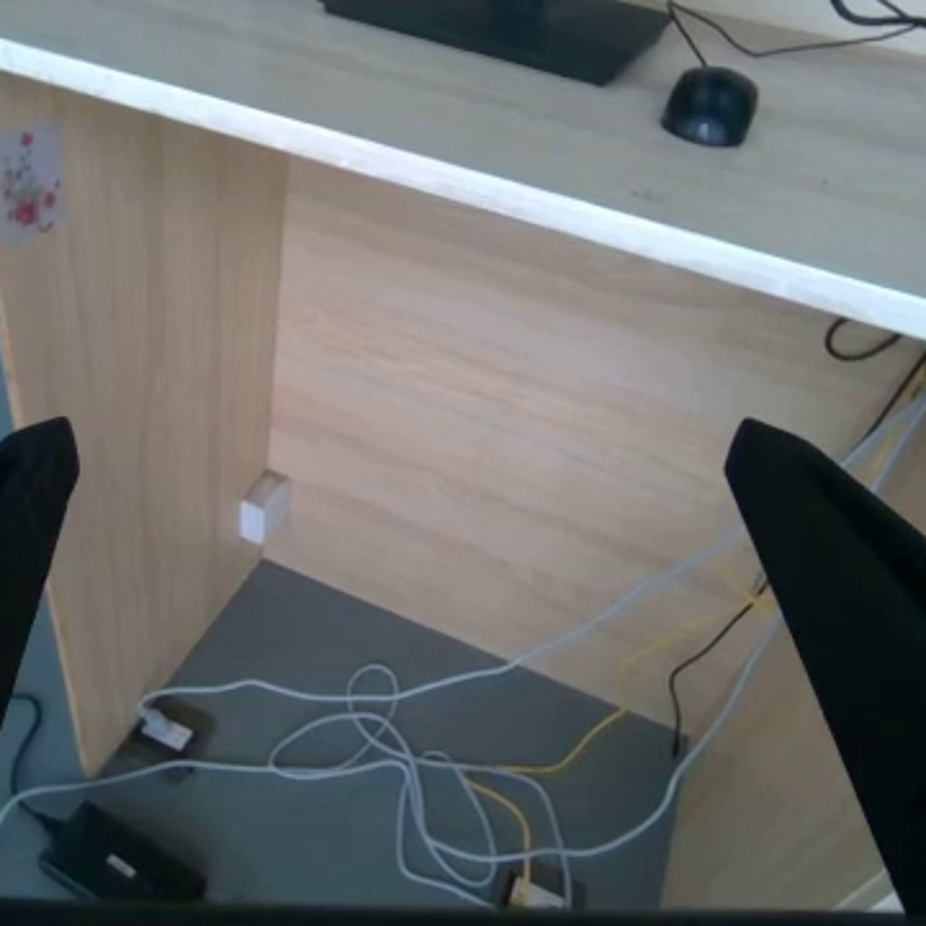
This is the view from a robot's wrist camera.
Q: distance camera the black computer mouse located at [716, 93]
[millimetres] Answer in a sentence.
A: The estimated depth of the black computer mouse located at [716, 93] from the camera is 473 mm.
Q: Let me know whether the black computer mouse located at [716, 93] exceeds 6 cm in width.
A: nope
